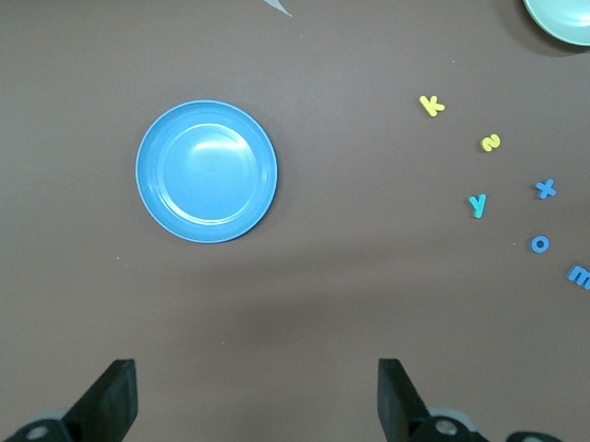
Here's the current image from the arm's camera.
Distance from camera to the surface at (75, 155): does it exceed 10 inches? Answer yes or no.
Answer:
Yes
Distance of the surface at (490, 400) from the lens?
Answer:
25.1 inches
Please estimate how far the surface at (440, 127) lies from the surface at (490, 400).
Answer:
16.6 inches
